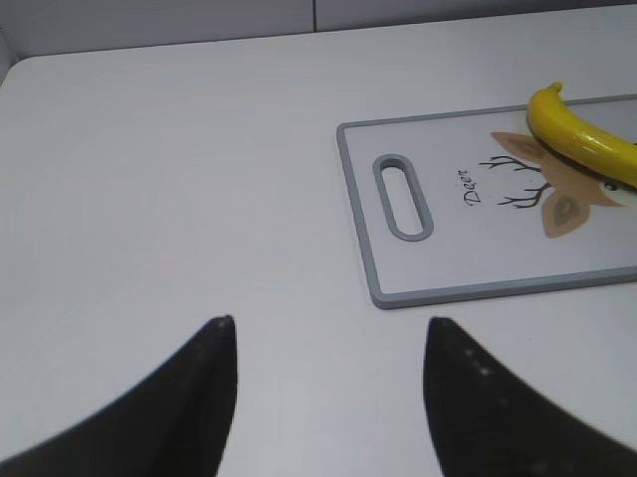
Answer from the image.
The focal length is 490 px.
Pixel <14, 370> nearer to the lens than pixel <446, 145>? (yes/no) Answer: Yes
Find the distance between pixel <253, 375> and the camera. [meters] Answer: 0.354
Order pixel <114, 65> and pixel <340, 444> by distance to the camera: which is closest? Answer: pixel <340, 444>
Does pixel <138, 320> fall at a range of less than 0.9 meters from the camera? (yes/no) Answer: Yes
